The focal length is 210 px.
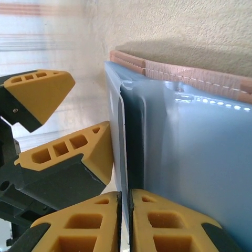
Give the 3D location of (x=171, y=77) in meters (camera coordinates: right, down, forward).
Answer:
(0.018, -0.020, 0.084)

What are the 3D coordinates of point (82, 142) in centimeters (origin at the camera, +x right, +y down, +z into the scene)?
(-2.9, 1.1, 13.5)

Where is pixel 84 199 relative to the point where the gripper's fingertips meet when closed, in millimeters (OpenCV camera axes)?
(-27, 15, 41)

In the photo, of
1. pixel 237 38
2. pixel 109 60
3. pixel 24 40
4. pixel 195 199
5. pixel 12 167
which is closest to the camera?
pixel 237 38

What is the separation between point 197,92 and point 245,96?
0.02 meters

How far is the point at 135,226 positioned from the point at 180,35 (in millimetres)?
69

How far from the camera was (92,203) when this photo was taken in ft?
0.25

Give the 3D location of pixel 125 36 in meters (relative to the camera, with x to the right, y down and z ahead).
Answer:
(0.000, -0.052, 0.119)

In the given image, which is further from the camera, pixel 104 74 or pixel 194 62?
pixel 104 74

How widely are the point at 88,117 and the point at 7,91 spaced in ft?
0.29

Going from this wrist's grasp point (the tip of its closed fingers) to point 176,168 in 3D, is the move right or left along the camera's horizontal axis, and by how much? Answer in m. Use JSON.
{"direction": "right", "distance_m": 0.021}

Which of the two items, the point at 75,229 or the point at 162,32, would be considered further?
the point at 162,32

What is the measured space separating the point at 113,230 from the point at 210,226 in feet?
0.10

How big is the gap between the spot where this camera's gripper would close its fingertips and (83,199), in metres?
0.05

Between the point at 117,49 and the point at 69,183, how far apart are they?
0.09 metres

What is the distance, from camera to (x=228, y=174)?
2.52 inches

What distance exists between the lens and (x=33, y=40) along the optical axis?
661mm

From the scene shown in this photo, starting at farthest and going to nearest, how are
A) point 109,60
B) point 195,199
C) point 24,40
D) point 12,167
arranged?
point 24,40 > point 109,60 > point 12,167 > point 195,199

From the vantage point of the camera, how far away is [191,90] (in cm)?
7.3

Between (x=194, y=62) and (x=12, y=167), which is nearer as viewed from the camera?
(x=194, y=62)

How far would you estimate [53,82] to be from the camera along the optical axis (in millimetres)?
209

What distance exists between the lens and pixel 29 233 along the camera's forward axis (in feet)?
0.19

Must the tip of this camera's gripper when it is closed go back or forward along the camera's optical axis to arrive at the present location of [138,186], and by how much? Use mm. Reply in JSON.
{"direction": "forward", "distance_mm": 21}

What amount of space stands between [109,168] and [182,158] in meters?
0.07

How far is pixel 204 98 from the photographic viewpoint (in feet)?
0.22

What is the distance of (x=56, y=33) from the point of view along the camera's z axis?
359 millimetres

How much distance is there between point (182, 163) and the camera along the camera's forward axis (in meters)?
0.08
